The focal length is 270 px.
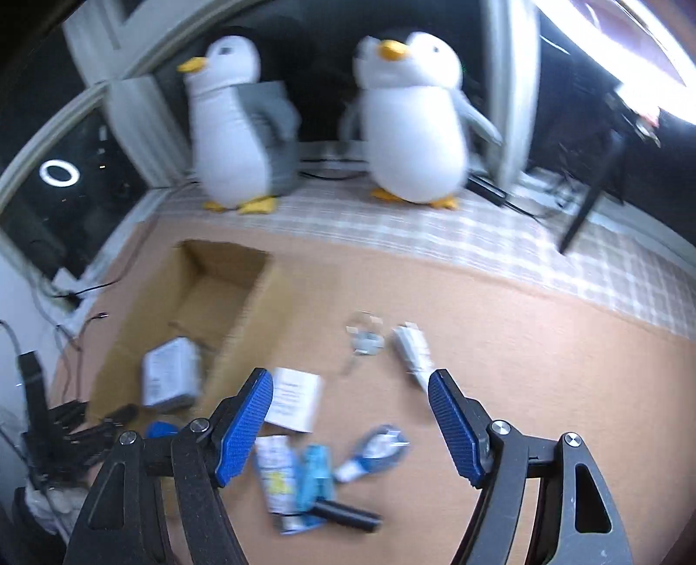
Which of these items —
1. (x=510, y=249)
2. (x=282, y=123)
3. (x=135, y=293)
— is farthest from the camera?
(x=135, y=293)

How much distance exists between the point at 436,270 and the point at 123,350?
360mm

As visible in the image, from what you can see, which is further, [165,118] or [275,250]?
[165,118]

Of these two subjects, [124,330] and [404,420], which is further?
[124,330]

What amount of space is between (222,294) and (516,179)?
15.94 inches

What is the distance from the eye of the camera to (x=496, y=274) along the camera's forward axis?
24.0 cm

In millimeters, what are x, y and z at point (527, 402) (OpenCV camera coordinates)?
(145, 82, 174)

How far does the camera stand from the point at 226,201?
0.363 metres

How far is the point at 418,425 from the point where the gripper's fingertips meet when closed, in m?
0.098

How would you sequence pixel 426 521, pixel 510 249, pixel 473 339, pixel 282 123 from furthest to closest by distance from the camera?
pixel 282 123, pixel 510 249, pixel 473 339, pixel 426 521

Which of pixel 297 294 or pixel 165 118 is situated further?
pixel 165 118

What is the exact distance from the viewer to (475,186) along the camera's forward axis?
300 mm

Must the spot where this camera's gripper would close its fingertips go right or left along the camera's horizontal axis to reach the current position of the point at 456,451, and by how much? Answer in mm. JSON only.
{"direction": "right", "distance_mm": 35}

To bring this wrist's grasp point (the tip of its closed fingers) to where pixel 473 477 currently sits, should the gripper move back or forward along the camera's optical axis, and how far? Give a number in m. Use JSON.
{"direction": "back", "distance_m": 0.070}

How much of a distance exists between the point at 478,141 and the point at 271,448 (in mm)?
434

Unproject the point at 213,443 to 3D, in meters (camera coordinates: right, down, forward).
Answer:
(-0.041, 0.042, 0.065)

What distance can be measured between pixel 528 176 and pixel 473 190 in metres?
0.093

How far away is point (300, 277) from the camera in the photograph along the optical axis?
283 millimetres

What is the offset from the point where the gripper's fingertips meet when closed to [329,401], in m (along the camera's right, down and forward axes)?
(-0.017, 0.046, 0.082)

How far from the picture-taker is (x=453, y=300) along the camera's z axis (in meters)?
0.235

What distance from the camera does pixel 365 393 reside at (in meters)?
0.209

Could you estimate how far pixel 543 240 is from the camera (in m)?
0.248

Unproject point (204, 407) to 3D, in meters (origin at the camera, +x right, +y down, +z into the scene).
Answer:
(-0.103, 0.075, 0.161)

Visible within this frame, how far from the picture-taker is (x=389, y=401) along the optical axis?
20.2cm

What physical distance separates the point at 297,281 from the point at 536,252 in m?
0.268

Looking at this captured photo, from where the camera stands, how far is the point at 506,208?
0.283 metres
